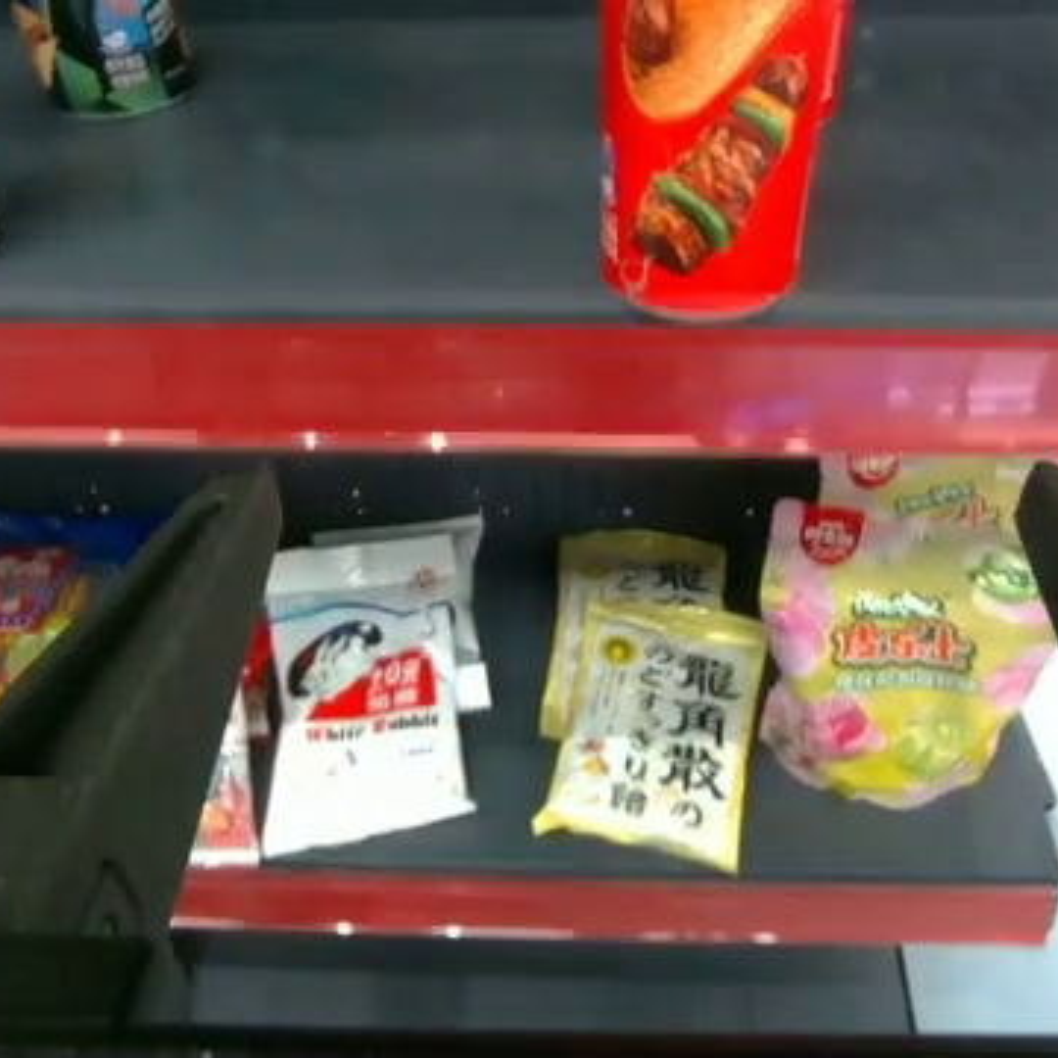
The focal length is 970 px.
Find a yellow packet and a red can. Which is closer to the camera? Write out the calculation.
Yellow packet: pixel (653, 750), depth: about 63.0 cm
Red can: pixel (712, 63), depth: about 24.7 cm
Compare the depths: 24.7 < 63.0
Closer to the camera: red can
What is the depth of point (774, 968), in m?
0.913
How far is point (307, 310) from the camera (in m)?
0.312
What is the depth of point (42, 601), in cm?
71.4
